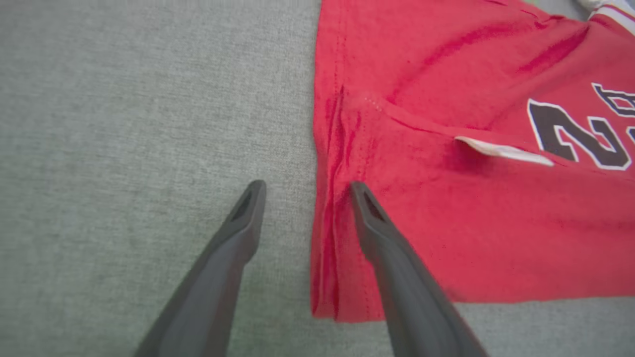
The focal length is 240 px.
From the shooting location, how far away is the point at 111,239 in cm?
9.8

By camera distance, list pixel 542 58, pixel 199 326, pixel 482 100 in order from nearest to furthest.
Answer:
pixel 199 326
pixel 482 100
pixel 542 58

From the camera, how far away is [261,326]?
99mm

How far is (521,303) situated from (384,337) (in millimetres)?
77

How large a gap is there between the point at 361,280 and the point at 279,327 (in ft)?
0.130

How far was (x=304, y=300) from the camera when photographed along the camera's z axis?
0.104m

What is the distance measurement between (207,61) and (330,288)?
129 mm

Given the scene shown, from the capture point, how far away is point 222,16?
5.48 inches

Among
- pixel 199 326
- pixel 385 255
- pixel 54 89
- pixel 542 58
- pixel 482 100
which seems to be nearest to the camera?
pixel 199 326

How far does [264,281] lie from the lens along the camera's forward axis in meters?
0.103

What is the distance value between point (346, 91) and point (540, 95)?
142 mm

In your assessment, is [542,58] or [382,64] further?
[542,58]

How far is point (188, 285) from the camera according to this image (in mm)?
60

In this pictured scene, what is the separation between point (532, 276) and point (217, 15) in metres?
0.224

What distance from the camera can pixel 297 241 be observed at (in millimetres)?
109

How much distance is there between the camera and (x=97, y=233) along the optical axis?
9.8cm

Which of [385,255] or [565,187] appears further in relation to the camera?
[565,187]

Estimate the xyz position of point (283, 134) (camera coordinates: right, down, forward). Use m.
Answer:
(-0.016, -0.019, 0.121)

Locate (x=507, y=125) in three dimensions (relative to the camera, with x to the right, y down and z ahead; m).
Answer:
(0.117, -0.029, 0.145)

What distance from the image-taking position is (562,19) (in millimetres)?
188

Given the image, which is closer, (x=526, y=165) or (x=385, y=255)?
(x=385, y=255)

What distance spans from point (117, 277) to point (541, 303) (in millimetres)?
202

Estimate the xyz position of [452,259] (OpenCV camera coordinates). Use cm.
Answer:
(6.5, 4.2, 11.5)
